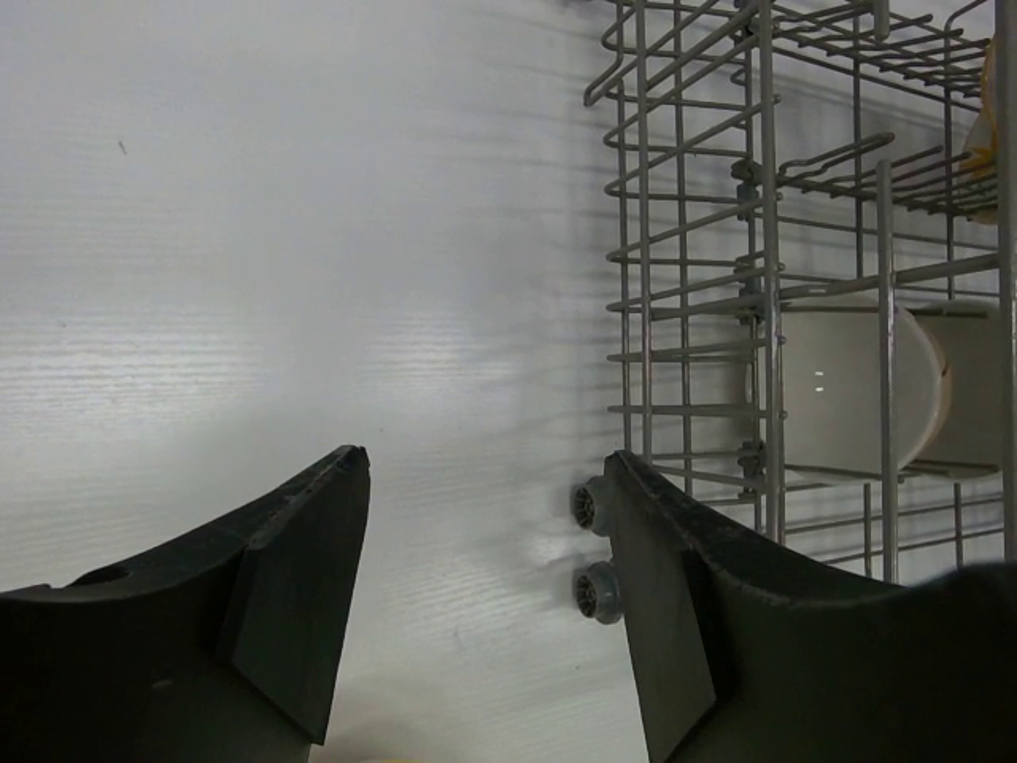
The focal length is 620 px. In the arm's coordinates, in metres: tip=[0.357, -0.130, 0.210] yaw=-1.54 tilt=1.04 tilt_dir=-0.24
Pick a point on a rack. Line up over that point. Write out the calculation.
Rack: at (690, 80)
Spot straight below the gripper: (348, 453)
Error right in the picture ≈ 0.188 m
Error up in the picture ≈ 0.222 m
Picture right, in the arm's axes = (cos(yaw), sin(yaw)) = (cos(-1.54), sin(-1.54)) = (0.031, -1.000)
Picture up, in the arm's axes = (-sin(yaw), cos(yaw)) = (1.000, 0.031)
Move = error right · picture right + error up · picture up = 0.188 · (0.031, -1.000) + 0.222 · (1.000, 0.031) = (0.228, -0.181) m
New position = tip + move = (0.357, -0.130) + (0.228, -0.181) = (0.585, -0.311) m
Distance to move = √(0.228² + (-0.181)²) = 0.291 m
Already lined up (within 0.02 m)? 0.291 ≥ 0.02, so no
